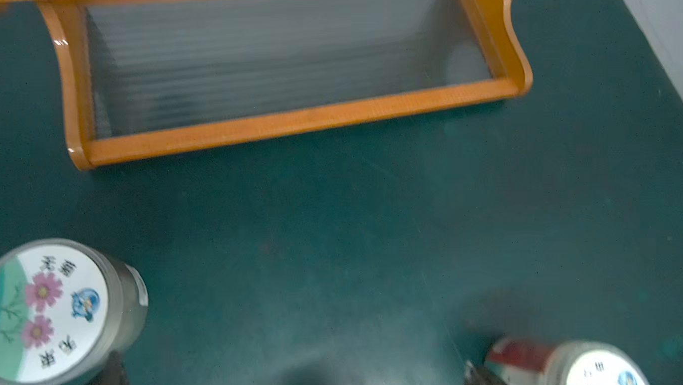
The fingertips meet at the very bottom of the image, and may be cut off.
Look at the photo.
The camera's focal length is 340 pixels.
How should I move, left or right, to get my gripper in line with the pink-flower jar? left
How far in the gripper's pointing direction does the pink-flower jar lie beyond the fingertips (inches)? 3.6
